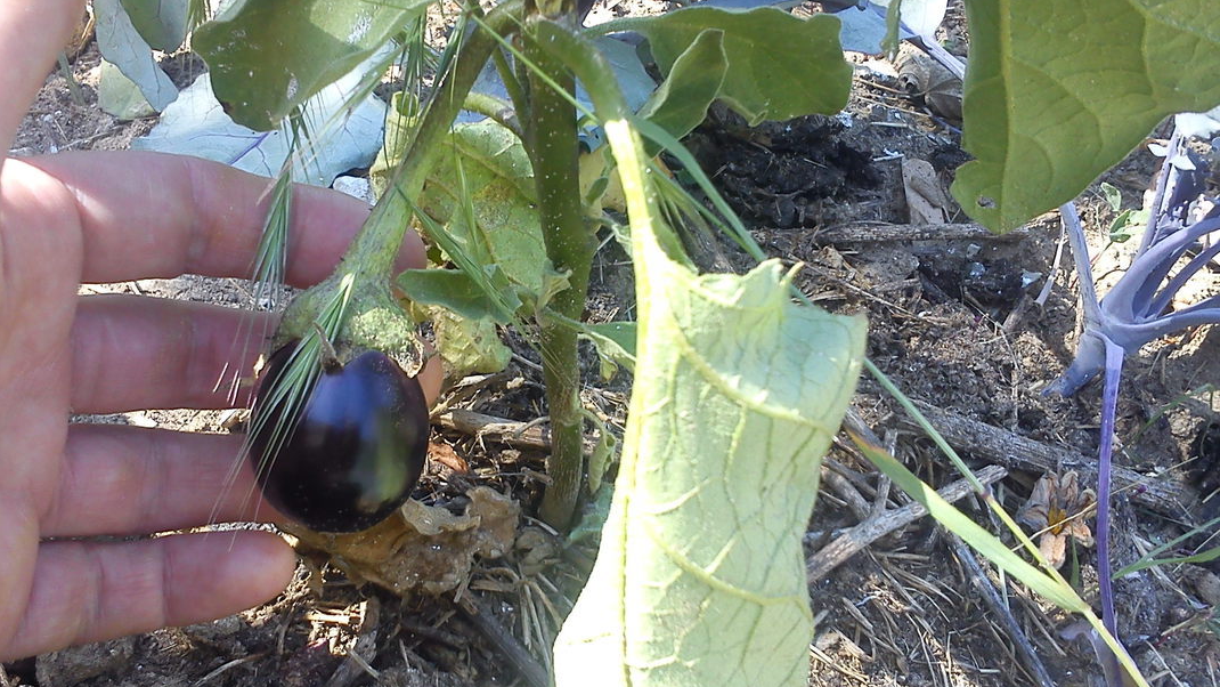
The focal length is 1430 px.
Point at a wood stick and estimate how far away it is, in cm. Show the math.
Position in the image: (1060, 458)
Edges: (920, 409), (1192, 504)
Apparent span = sqrt((1192 - 920)^2 + (504 - 409)^2) = 288 px
Actual span ≈ 7.8 cm
Distance = focal length * actual span / apparent span = 1430 * 7.8 / 288 = 38.7 cm
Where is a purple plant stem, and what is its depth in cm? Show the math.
Position in the image: (1105, 494)
Edges: (1108, 340), (1111, 683)
Apparent span = sqrt((1111 - 1108)^2 + (683 - 340)^2) = 343 px
Actual span ≈ 8.7 cm
Distance = focal length * actual span / apparent span = 1430 * 8.7 / 343 = 36.3 cm
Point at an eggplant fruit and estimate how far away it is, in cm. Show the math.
Position in the image: (340, 442)
Edges: (265, 496), (419, 385)
Apparent span = sqrt((419 - 265)^2 + (496 - 385)^2) = 190 px
Actual span ≈ 3.6 cm
Distance = focal length * actual span / apparent span = 1430 * 3.6 / 190 = 27.1 cm
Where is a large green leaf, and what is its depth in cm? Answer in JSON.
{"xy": [700, 547], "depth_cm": 22.5}
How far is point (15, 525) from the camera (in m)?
0.310
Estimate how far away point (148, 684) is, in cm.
31.9
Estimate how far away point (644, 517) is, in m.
0.224
